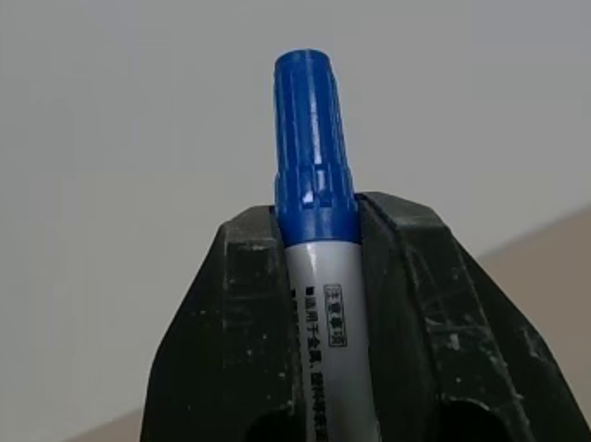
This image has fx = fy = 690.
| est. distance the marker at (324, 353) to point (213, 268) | 0.8 in. |
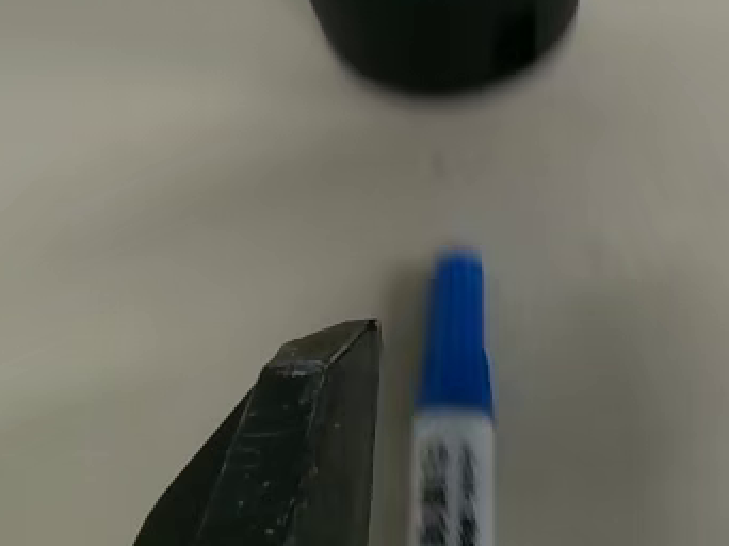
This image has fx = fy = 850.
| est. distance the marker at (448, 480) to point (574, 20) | 3.7 in. |
